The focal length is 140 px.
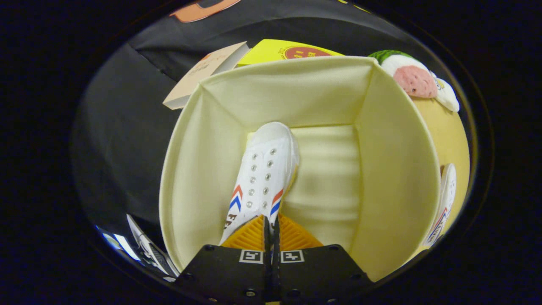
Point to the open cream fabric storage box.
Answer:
[393,178]

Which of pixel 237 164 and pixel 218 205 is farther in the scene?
pixel 237 164

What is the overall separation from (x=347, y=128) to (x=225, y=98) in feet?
0.557

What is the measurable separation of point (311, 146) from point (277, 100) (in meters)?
0.089

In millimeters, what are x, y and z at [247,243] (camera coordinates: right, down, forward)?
(-21, 77, 82)

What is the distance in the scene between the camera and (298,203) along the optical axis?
174 mm

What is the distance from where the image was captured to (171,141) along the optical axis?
9.1 cm

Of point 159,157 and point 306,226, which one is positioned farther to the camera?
point 159,157

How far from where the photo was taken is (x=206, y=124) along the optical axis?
0.129 meters

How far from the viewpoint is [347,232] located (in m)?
0.139

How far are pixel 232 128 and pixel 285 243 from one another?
0.161 m

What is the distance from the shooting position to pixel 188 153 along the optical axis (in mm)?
110

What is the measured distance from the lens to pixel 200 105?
0.116 meters

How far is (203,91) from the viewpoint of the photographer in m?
0.114

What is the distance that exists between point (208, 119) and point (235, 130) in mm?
51

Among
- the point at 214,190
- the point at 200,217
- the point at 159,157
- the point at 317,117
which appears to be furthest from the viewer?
the point at 159,157

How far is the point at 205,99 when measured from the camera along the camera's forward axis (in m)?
0.121

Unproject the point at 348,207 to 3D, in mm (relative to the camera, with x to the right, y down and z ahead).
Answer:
(98, 80, 151)
